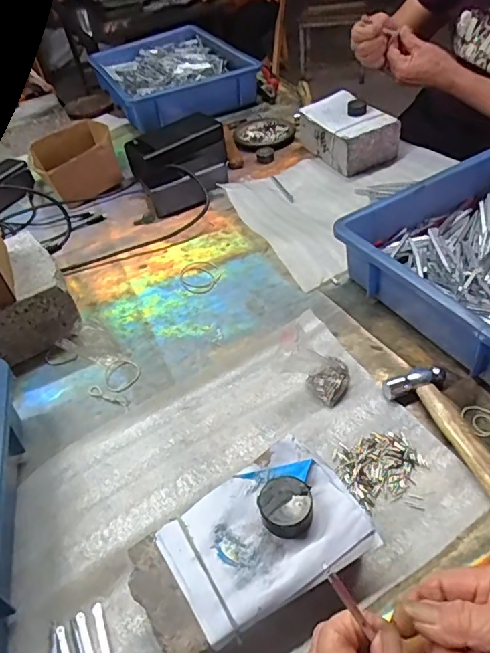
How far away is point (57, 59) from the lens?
2486 mm

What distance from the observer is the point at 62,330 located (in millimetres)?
567

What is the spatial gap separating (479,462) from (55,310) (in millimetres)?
448

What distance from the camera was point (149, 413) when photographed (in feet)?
1.572

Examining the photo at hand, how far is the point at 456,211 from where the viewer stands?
2.040 ft

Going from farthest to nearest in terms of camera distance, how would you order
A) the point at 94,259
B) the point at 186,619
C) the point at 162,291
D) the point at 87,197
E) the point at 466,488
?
the point at 87,197, the point at 94,259, the point at 162,291, the point at 466,488, the point at 186,619

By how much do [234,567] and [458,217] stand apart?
497mm

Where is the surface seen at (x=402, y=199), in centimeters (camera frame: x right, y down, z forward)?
(18.8, -15.1, 58.8)

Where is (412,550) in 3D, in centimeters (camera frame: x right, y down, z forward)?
(12.7, 17.0, 37.4)

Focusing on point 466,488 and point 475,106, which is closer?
point 466,488

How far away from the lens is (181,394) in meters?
0.497

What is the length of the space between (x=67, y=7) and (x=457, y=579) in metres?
2.350

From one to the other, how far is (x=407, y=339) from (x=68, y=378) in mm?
368

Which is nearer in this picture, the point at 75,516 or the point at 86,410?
the point at 75,516

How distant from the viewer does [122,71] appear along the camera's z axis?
112.3 centimetres

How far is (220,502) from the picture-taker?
376mm

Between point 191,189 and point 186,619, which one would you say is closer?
point 186,619

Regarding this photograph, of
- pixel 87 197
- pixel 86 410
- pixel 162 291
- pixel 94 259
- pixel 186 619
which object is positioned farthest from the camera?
pixel 87 197

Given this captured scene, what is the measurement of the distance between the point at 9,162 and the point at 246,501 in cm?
73.0

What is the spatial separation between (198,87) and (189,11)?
100.2 cm

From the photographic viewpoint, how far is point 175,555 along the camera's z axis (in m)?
0.353

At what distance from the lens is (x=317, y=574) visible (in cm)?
33.9

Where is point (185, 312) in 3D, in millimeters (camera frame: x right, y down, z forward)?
(-72, -16, 592)
